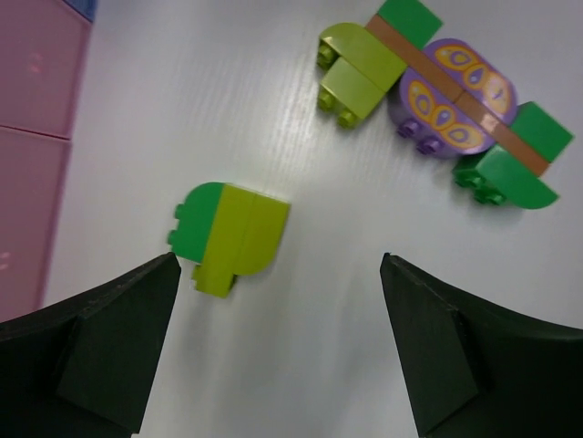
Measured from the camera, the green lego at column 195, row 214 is 201mm away.
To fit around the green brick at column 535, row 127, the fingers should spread 19mm.
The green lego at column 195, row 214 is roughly 22mm across.
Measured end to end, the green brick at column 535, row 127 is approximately 32mm.
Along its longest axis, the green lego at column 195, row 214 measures 43mm.
